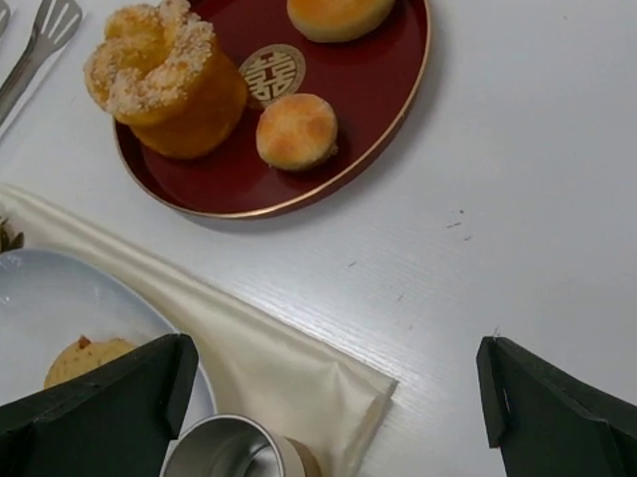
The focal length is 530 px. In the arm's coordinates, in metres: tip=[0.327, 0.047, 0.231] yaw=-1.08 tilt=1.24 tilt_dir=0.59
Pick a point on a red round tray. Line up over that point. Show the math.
Red round tray: pixel (367, 77)
Going straight down, the gripper lands at: (436, 419)
Gap right in the image ≈ -0.041 m
Gap up in the image ≈ 0.277 m
Image right, in the arm's axes = (cos(yaw), sin(yaw)) = (cos(-1.08), sin(-1.08)) = (0.471, -0.882)
Image up, in the arm's axes = (-sin(yaw), cos(yaw)) = (0.882, 0.471)
Move = gap right × image right + gap up × image up = -0.041 × (0.471, -0.882) + 0.277 × (0.882, 0.471) = (0.225, 0.167) m
Target = tip + move = (0.327, 0.047) + (0.225, 0.167) = (0.552, 0.214) m
Length of the move = √(0.225² + 0.167²) = 0.280 m
Lined up before moving (within 0.02 m)? 0.280 ≥ 0.02, so no
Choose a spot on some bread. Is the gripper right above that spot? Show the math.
Bread: pixel (337, 4)
Going straight down, the gripper lands at: (436, 419)
Gap right in the image ≈ -0.056 m
Gap up in the image ≈ 0.327 m
Image right, in the arm's axes = (cos(yaw), sin(yaw)) = (cos(-1.08), sin(-1.08)) = (0.471, -0.882)
Image up, in the arm's axes = (-sin(yaw), cos(yaw)) = (0.882, 0.471)
Move = gap right × image right + gap up × image up = -0.056 × (0.471, -0.882) + 0.327 × (0.882, 0.471) = (0.262, 0.203) m
Target = tip + move = (0.327, 0.047) + (0.262, 0.203) = (0.589, 0.250) m
Length of the move = √(0.262² + 0.203²) = 0.331 m
Lined up (within 0.02 m)? 0.331 ≥ 0.02, so no
